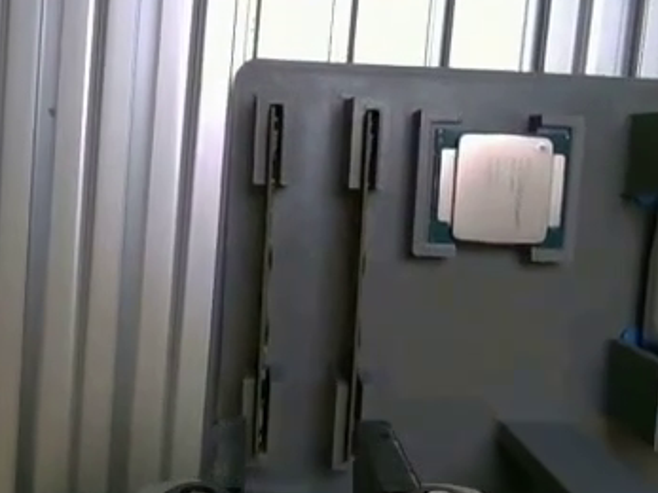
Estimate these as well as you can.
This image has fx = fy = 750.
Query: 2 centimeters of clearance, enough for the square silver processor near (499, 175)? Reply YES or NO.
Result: NO
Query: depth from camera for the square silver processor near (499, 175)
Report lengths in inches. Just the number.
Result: 11.4
